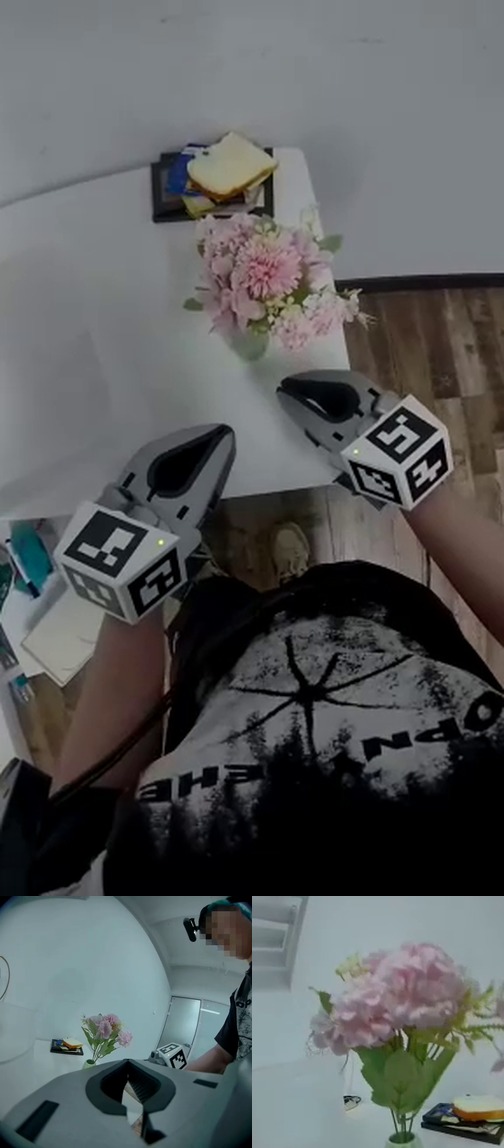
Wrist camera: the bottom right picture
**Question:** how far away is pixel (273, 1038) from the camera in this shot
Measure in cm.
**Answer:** It's about 106.3 centimeters away.

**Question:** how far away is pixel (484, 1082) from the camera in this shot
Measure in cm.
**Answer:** It's about 46.8 centimeters away.

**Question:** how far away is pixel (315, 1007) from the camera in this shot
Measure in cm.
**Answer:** It's about 102.1 centimeters away.

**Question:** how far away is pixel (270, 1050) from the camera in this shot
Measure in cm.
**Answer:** It's about 102.1 centimeters away.

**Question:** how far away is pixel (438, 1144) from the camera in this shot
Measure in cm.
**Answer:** It's about 33.7 centimeters away.

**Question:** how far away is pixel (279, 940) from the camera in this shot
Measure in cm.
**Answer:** It's about 129.0 centimeters away.

